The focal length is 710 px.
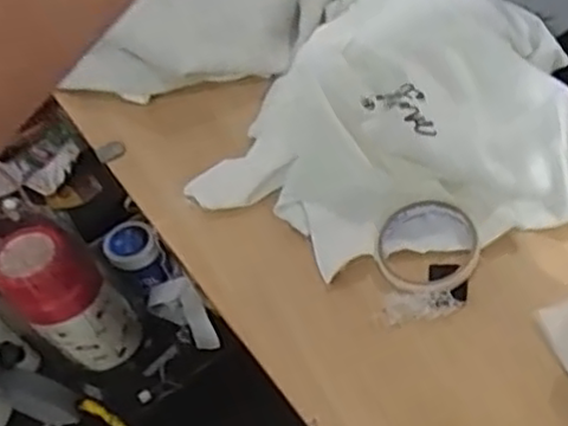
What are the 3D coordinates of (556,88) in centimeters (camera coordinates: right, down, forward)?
(23.9, -11.4, 60.5)

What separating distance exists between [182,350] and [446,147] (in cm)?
54.3

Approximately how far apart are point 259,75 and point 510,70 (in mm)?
254

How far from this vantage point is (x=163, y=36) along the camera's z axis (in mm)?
717

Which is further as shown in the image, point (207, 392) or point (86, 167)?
point (86, 167)

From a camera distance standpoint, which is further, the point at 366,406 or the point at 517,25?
the point at 517,25

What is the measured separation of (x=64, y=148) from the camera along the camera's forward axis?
3.698 feet

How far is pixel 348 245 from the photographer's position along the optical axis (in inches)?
23.80

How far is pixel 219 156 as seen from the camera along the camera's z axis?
0.71 metres

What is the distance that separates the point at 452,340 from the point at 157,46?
0.39 metres

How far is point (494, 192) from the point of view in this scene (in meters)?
0.60

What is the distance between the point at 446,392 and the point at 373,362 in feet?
0.21

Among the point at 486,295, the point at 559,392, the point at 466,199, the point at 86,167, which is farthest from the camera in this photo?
the point at 86,167

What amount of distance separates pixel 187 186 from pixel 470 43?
28.4 centimetres

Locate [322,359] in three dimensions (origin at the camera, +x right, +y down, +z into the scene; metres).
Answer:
(0.030, 0.114, 0.560)

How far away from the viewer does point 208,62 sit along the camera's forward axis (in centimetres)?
74.0

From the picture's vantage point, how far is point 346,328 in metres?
0.57

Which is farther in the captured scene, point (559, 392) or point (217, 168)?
point (217, 168)

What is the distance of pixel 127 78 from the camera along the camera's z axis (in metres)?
0.76

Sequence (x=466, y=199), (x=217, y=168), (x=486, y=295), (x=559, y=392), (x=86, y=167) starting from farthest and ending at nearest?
1. (x=86, y=167)
2. (x=217, y=168)
3. (x=466, y=199)
4. (x=486, y=295)
5. (x=559, y=392)

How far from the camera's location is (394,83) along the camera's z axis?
24.07 inches

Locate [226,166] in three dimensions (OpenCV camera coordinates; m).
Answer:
(-0.046, -0.041, 0.695)

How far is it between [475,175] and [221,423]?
54.2cm
